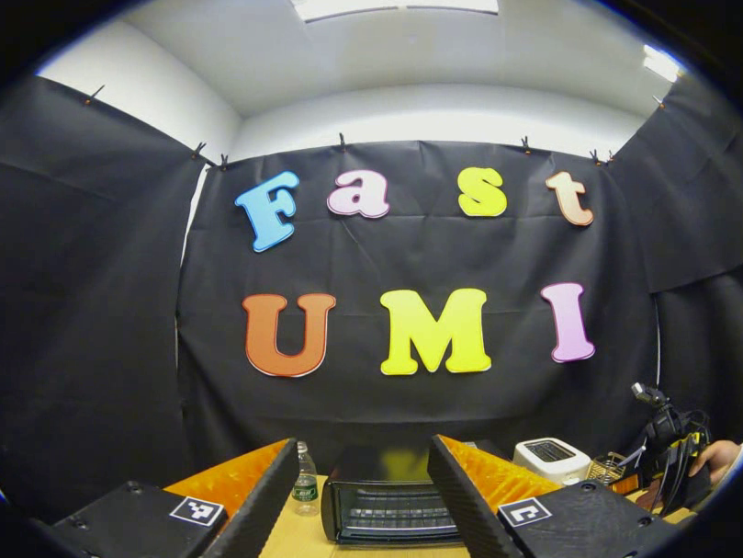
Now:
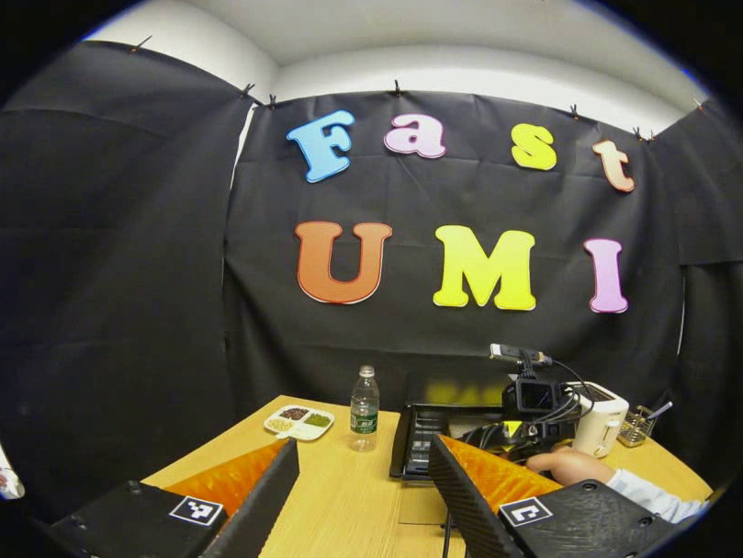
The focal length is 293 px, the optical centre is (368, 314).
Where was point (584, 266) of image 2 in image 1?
[542, 315]
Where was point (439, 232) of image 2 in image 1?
[384, 298]
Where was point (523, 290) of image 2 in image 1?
[476, 350]
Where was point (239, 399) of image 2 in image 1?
[198, 462]
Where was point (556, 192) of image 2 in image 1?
[507, 240]
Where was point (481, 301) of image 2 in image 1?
[432, 367]
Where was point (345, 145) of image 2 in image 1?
[290, 210]
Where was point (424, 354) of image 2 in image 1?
[375, 423]
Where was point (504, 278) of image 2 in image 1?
[455, 340]
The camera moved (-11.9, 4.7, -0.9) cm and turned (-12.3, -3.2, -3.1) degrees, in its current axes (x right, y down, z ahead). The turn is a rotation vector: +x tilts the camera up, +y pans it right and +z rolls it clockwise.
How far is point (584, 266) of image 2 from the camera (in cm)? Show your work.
Same point in image 1: (542, 315)
Lens distortion: too large to triangulate
Depth ≈ 77.7 cm
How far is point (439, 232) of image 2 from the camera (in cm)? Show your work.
Same point in image 1: (384, 298)
Lens distortion: too large to triangulate
Depth ≈ 87.8 cm
